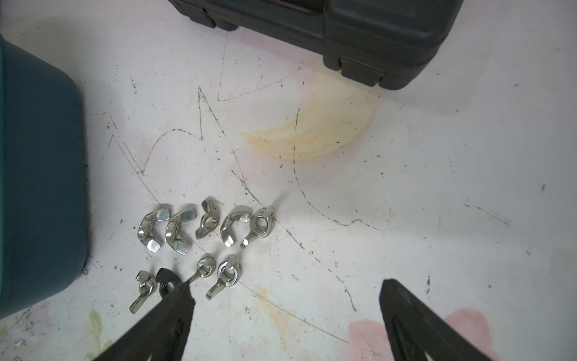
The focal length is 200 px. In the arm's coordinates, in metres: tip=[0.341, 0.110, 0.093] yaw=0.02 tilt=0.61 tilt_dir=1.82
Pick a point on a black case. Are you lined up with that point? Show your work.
Black case: pixel (377, 40)
Going straight down, the gripper lands at: (300, 253)
Error right in the image ≈ 0.052 m
Error up in the image ≈ 0.129 m
Image right, in the arm's axes = (cos(yaw), sin(yaw)) = (cos(0.02), sin(0.02)) = (1.000, 0.020)
Image up, in the arm's axes = (-sin(yaw), cos(yaw)) = (-0.020, 1.000)
Move = error right × image right + error up × image up = 0.052 × (1.000, 0.020) + 0.129 × (-0.020, 1.000) = (0.049, 0.130) m
Target = tip + move = (0.341, 0.110) + (0.049, 0.130) = (0.390, 0.240) m
Length of the move = √(0.049² + 0.130²) = 0.139 m
Lined up (within 0.02 m)? 0.139 ≥ 0.02, so no
